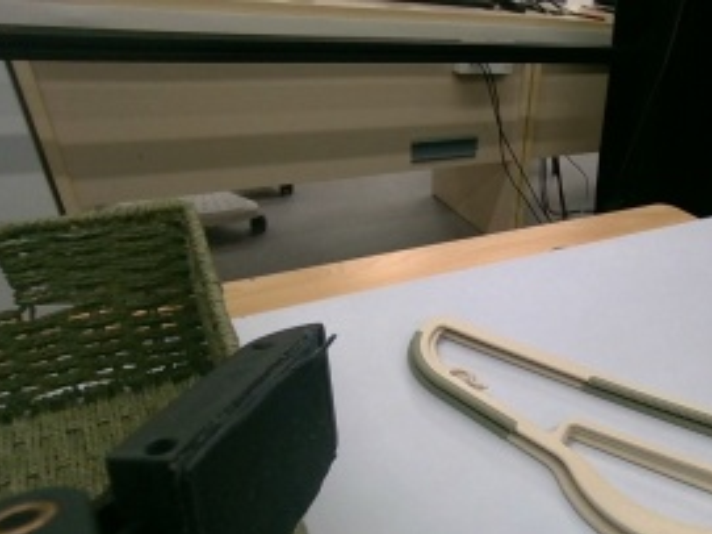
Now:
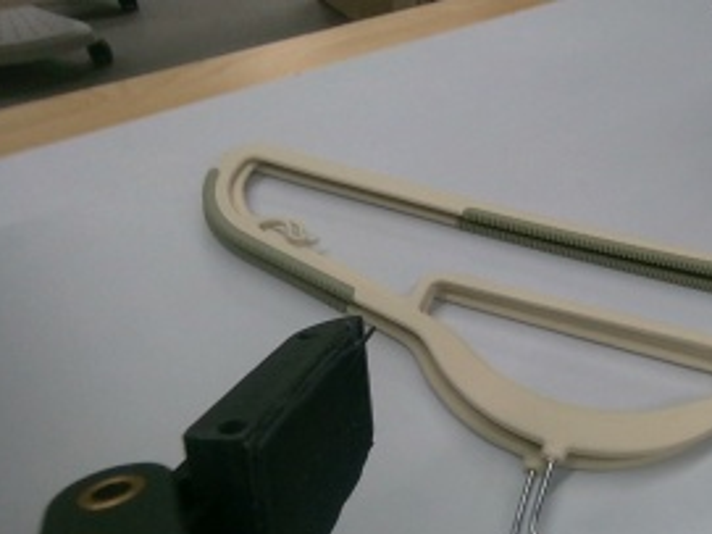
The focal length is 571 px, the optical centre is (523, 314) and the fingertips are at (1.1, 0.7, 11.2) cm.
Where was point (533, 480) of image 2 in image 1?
out of view
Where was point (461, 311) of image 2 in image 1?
[586, 449]
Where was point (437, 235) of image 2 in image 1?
[569, 394]
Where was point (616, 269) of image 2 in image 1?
[699, 433]
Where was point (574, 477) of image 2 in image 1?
out of view
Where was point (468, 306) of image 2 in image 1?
[592, 445]
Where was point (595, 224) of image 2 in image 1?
[683, 398]
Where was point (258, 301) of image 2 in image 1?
[446, 424]
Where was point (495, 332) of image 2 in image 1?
[611, 466]
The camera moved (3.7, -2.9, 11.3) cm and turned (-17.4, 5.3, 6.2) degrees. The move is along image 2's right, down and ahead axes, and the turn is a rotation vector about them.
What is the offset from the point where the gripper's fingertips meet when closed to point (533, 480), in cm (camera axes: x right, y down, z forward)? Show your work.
Same point in image 1: out of view, so can't triangulate
Estimated depth ≈ 20.8 cm
Right of the camera = (x - centre x) · depth / focal length = (533 - 523) · 20.8 / 571 = 0.4 cm
Down from the camera = (y - centre y) · depth / focal length = (480 - 314) · 20.8 / 571 = 6.0 cm
From the fingertips = (right, down, depth) - fingertips = (0.4, 6.0, 20.8) - (1.1, 0.7, 11.2) = (-0.7, 5.3, 9.6) cm
Between the fingers? no
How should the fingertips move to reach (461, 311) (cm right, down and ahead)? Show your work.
Same point in image 1: (586, 449)
Lens distortion: small
Without the rotation = (586, 449) rotated by (17.4, -5.3, -6.2) degrees = (536, 269)
Shift in x = 536 - 461 = 75 px
Pixels from centre = 536 - 523 = 13 px
Depth = (focal length · move right - pixels from centre · move ahead) / shift = (571 · 3.7 - 13 · 11.3) / 75 = (2112.7 - 146.9) / 75 = 1965.8 / 75 = 26.2 cm
Right of the camera = (x - centre x) · depth / focal length = (461 - 523) · 26.2 / 571 = -2.8 cm
Down from the camera = (y - centre y) · depth / focal length = (311 - 314) · 26.2 / 571 = -0.1 cm
From the fingertips = (right, down, depth) - fingertips = (-2.8, -0.1, 26.2) - (1.1, 0.7, 11.2) = (-3.9, -0.8, 15.0) cm
Between the fingers? no
